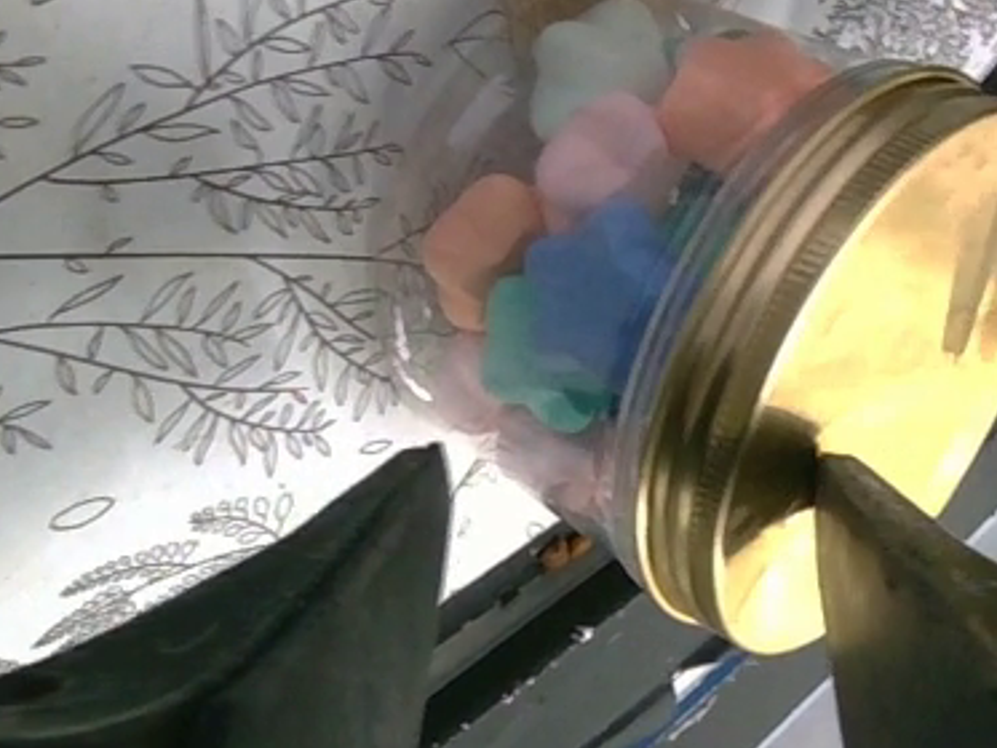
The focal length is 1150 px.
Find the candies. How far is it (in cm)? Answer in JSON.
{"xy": [576, 252], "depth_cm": 14.3}
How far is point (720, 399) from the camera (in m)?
0.13
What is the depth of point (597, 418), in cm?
14.1
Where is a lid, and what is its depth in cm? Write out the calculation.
Pixel: (870, 361)
Edge pixels: (691, 619), (996, 100)
Span in pixels = √((996 - 691)² + (619 - 100)²) = 602 px
Physical span ≈ 7.3 cm
Distance from the camera = focal length · physical span / span in pixels = 1150 · 7.3 / 602 = 13.9 cm
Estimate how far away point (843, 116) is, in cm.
13.3
